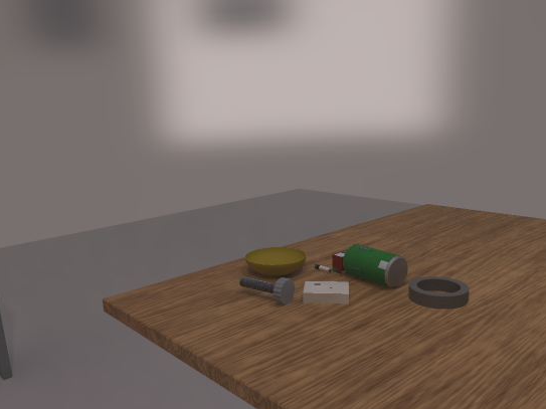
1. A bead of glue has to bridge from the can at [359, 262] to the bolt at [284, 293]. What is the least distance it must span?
15.5 centimeters
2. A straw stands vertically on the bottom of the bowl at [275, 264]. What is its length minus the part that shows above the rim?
3.0 centimeters
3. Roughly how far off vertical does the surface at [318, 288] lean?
89°
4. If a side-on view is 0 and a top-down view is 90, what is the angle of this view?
11°
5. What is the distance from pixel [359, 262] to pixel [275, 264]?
21.1 centimeters
